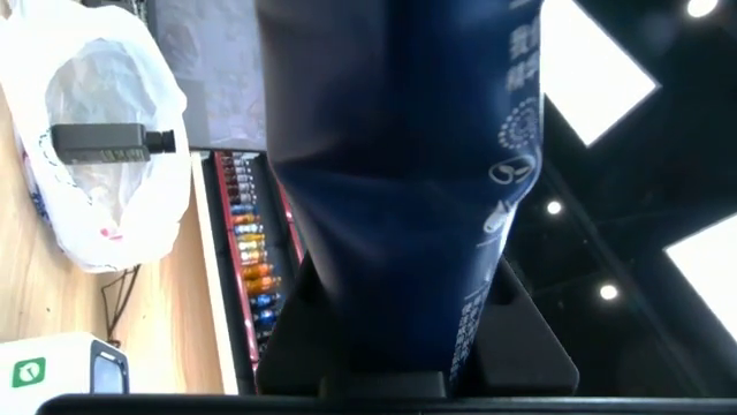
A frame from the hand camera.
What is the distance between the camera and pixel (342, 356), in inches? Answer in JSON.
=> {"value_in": 2.8}
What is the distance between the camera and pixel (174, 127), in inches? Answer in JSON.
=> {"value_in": 23.4}
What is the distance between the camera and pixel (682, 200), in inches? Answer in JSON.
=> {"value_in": 104.0}
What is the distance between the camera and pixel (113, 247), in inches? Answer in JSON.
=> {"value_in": 17.6}
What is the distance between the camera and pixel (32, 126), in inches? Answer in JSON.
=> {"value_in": 14.3}
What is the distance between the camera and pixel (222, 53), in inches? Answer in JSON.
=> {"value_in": 37.7}
